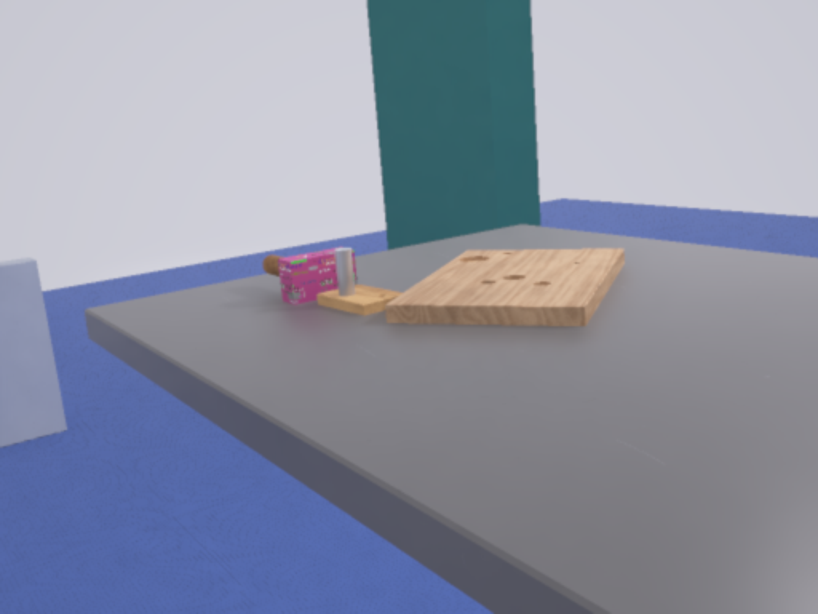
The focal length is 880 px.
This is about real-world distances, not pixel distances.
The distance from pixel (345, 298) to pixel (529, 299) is 15.8 centimetres.
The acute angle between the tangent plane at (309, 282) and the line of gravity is 0°.
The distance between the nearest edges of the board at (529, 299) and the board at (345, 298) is 0.4 centimetres.
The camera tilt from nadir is 76°.
